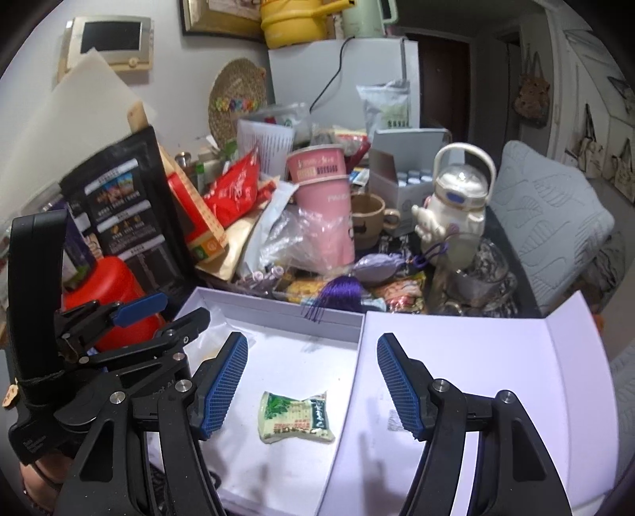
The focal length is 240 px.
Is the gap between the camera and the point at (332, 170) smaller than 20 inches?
Yes
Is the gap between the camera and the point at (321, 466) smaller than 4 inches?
No
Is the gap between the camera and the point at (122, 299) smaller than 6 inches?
No
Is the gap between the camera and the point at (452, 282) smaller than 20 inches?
Yes
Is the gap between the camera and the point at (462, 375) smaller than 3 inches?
No
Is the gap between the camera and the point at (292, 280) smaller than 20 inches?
Yes
